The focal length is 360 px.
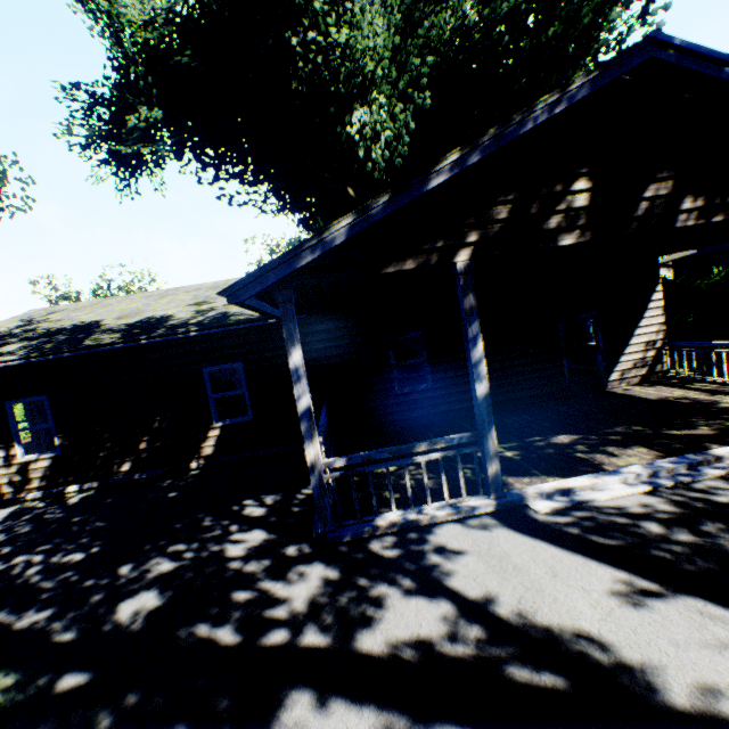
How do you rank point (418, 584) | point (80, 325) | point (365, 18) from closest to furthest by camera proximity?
1. point (418, 584)
2. point (80, 325)
3. point (365, 18)

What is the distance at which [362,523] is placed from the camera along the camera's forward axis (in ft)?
17.1

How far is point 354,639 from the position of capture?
3486 mm

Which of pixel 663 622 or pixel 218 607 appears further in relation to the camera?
pixel 218 607

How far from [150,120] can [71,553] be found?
17881 mm

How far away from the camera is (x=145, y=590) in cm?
482

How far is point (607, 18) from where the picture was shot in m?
12.1

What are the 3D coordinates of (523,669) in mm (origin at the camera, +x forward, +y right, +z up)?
(2928, 1276, -2447)

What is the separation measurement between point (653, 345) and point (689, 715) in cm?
1075

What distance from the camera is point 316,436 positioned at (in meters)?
5.02

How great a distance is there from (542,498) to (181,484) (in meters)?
7.93

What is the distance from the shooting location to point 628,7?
37.3 ft

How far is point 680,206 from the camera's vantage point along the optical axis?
5.21m

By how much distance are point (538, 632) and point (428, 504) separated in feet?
7.15

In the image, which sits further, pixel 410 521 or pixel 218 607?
pixel 410 521

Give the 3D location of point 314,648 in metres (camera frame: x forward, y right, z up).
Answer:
(3.46, -0.47, -2.70)

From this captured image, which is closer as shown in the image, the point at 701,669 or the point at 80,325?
the point at 701,669

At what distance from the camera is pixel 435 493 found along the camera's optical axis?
5.93 m

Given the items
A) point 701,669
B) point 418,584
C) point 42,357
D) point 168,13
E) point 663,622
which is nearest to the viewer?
point 701,669

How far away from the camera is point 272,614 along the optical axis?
13.1 ft

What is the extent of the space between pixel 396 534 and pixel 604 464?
3.65 metres

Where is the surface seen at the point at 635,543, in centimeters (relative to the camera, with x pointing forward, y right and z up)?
(415, 308, -204)

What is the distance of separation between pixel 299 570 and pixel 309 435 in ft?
5.60
